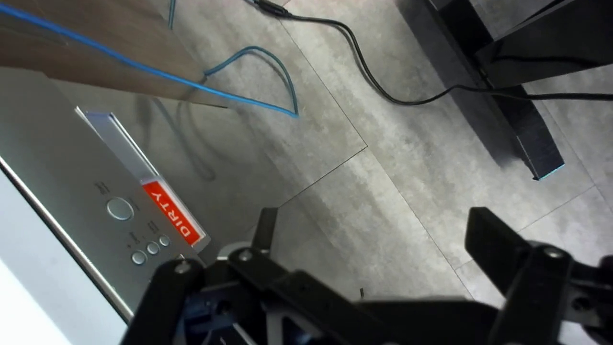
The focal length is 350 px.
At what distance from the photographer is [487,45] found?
83.4 centimetres

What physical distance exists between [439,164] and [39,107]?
3.085ft

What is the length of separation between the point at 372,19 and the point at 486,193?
0.590 metres

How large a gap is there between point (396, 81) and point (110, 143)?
82.2 centimetres

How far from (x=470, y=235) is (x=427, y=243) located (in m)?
0.940

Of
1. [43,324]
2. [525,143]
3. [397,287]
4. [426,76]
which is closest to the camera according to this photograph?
[43,324]

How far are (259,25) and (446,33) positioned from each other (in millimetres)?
501

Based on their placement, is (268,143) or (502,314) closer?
(502,314)

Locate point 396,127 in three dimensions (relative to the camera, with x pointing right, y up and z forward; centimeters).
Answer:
(25.0, 13.4, 100.7)

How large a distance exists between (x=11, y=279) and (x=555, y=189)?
118.8cm

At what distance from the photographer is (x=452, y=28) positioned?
0.836 meters

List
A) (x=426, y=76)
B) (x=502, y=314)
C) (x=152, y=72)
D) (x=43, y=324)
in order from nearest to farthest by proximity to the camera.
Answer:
(x=502, y=314), (x=43, y=324), (x=152, y=72), (x=426, y=76)

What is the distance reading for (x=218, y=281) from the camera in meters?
0.112

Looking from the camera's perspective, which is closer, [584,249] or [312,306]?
[312,306]

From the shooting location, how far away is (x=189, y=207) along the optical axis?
0.419 m

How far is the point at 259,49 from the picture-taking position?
978 millimetres

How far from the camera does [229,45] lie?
3.315 feet

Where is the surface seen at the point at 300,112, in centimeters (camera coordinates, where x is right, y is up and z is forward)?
(-2.6, 18.0, 101.6)

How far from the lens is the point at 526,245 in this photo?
12.5cm

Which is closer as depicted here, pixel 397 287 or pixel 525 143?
pixel 525 143

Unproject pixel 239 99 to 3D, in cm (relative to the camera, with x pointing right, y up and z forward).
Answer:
(-13.3, 14.4, 67.3)

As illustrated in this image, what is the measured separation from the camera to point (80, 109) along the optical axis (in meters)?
0.325

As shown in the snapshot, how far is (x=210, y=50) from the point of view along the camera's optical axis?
1.017 metres
